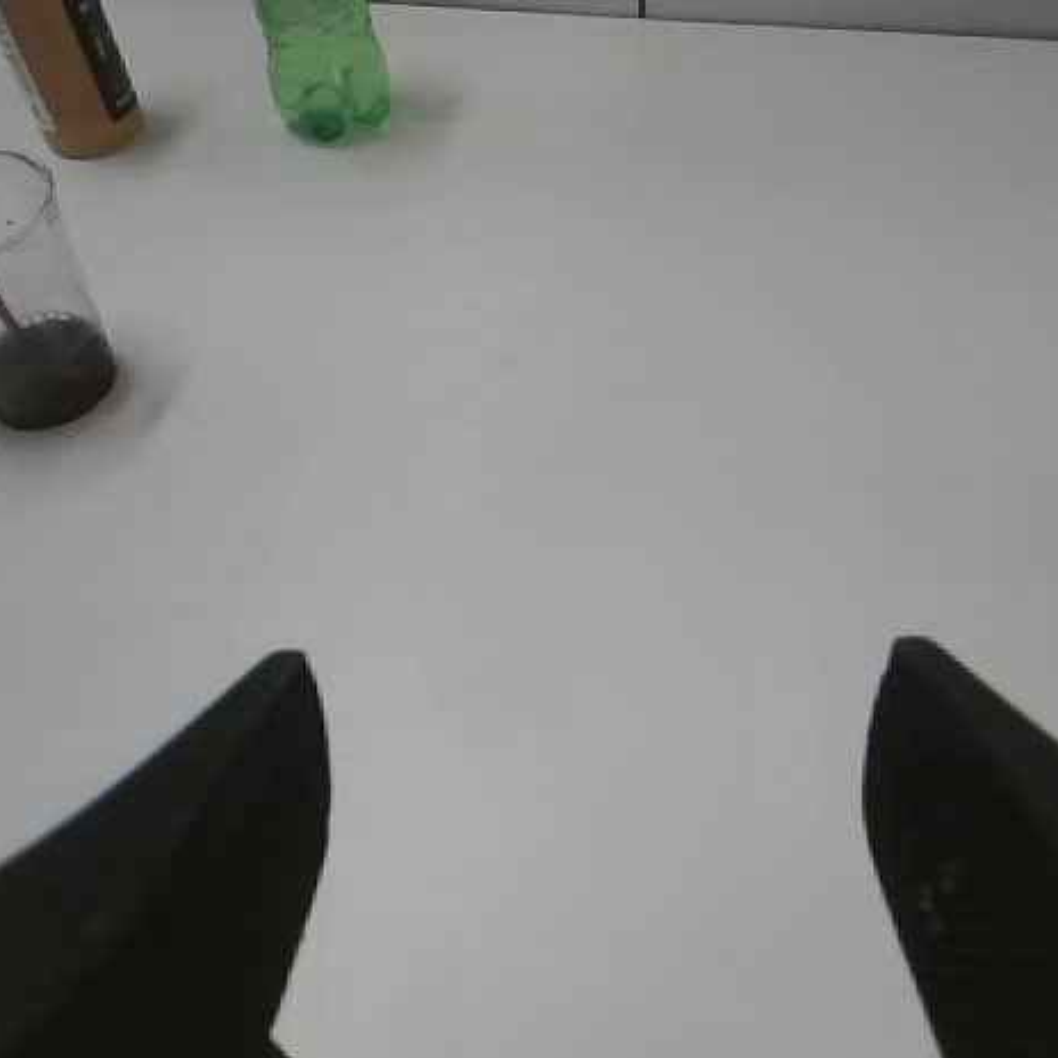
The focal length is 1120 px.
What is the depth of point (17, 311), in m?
0.402
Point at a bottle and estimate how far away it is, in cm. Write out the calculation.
Location: (58, 46)
Edges: (23, 87), (116, 44)
Span in the image = √((116 − 23)² + (87 − 44)²) = 102 px
True span ≈ 4.9 cm
Distance from the camera = focal length × true span / span in the image = 1120 × 4.9 / 102 = 53.8 cm
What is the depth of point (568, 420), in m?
0.454
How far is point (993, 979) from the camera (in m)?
0.094
